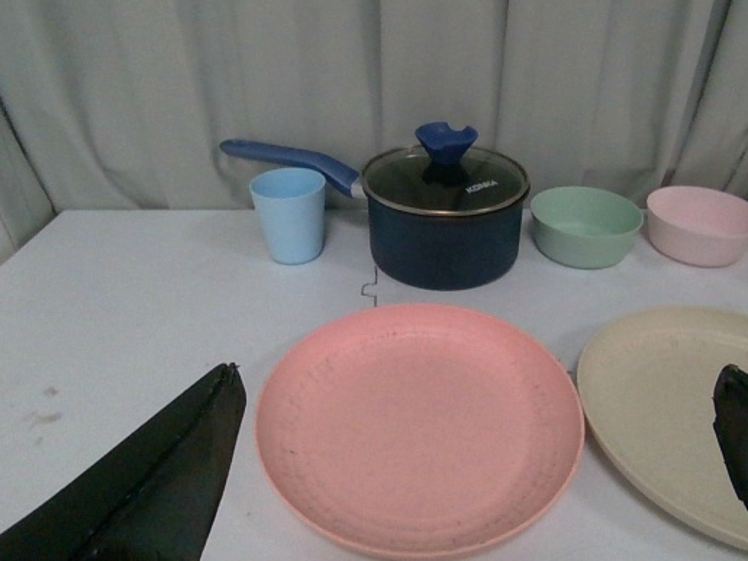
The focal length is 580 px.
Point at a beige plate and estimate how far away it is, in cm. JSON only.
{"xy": [674, 397], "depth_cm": 43.5}
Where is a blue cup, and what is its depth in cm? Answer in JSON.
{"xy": [289, 213], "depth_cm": 56.6}
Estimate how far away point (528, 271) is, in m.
0.602
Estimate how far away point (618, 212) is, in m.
0.646
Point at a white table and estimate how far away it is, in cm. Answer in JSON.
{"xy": [125, 313], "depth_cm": 54.1}
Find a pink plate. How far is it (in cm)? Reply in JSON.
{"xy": [418, 428], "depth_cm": 41.9}
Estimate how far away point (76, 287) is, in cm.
57.3
